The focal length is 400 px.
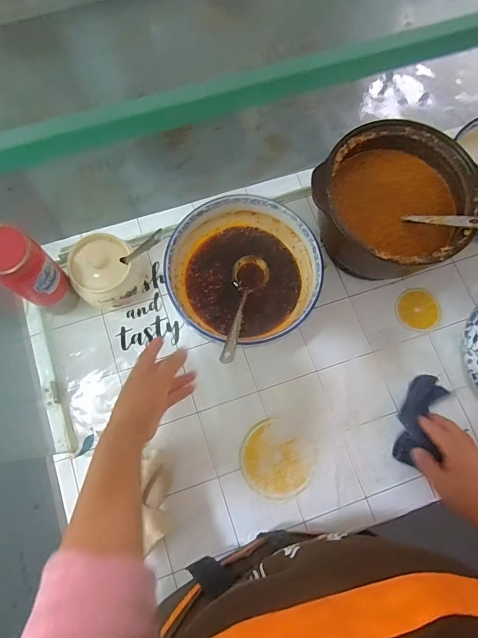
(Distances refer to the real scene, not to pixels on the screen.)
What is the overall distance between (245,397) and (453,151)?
477 mm

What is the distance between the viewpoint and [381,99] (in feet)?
5.89

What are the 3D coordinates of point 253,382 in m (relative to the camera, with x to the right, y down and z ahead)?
(0.023, 0.101, 0.641)

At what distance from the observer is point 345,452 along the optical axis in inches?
24.37

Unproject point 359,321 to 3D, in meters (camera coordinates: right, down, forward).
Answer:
(0.200, 0.005, 0.672)

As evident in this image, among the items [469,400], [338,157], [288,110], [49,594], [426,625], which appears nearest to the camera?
[426,625]

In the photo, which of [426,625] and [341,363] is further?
[341,363]

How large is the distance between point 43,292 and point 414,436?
0.56 metres

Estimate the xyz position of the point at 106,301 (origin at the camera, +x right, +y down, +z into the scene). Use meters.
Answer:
(-0.200, -0.026, 0.609)

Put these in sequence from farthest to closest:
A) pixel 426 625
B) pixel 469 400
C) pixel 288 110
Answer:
pixel 288 110, pixel 469 400, pixel 426 625

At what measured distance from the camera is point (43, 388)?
0.62 metres

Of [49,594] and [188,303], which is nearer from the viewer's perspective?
[49,594]

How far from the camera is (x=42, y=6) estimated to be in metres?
1.54

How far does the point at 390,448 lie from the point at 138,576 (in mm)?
410

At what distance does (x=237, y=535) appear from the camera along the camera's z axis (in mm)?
584

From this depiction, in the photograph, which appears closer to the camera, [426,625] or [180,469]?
[426,625]

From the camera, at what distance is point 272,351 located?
0.65m

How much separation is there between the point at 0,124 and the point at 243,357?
66.5 cm

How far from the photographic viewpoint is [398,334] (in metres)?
0.66

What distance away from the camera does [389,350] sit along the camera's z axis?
2.149ft

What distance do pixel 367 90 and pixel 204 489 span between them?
181.8 centimetres

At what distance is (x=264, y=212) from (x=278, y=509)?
44.6 centimetres

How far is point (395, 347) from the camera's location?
25.77 inches
